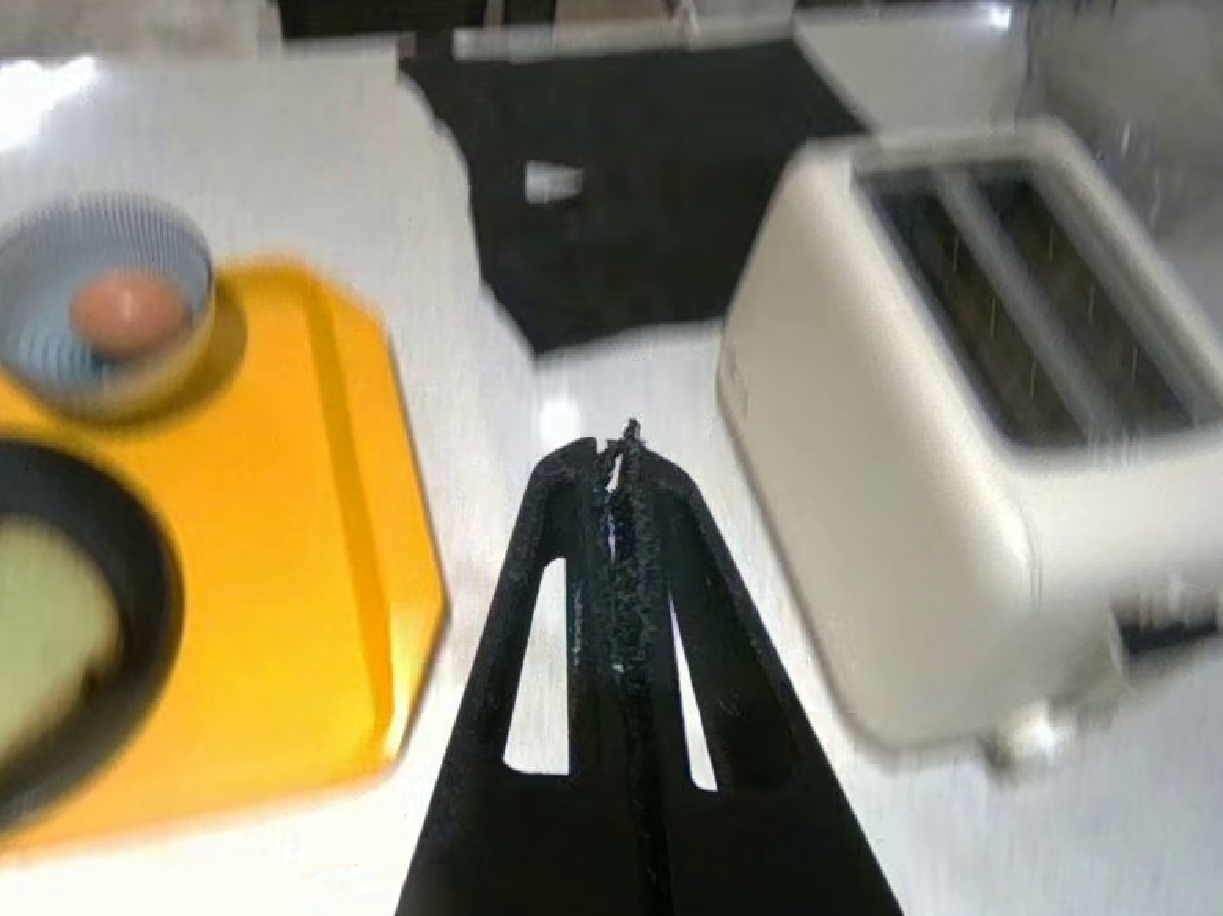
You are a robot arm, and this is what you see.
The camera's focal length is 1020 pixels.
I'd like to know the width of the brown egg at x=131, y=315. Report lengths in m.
0.052 meters
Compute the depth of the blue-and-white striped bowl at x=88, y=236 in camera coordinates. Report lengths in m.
0.501 meters
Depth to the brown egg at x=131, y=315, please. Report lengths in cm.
49.1 centimeters
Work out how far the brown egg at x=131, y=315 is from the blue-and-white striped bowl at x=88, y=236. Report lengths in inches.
1.9 inches
